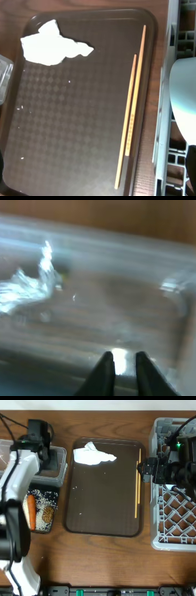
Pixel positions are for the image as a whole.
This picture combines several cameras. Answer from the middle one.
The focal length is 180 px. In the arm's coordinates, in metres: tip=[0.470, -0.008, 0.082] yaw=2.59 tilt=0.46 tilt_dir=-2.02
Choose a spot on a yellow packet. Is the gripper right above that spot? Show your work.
Yellow packet: pixel (4, 298)
Spot straight below the gripper: (128, 329)
Offset right in the picture: about -0.138 m
Offset up in the picture: about 0.032 m
Picture right, in the arm's axes = (cos(yaw), sin(yaw)) = (cos(2.59), sin(2.59)) = (-0.852, 0.524)
Picture up, in the arm's axes = (-sin(yaw), cos(yaw)) = (-0.524, -0.852)
Move = offset right * picture right + offset up * picture up = -0.138 * (-0.852, 0.524) + 0.032 * (-0.524, -0.852) = (0.101, -0.100) m
Target = tip + move = (0.470, -0.008) + (0.101, -0.100) = (0.571, -0.108) m
Length of the move = sqrt(0.101^2 + (-0.100)^2) = 0.142 m
Lined up (within 0.02 m)? 0.142 >= 0.02, so no
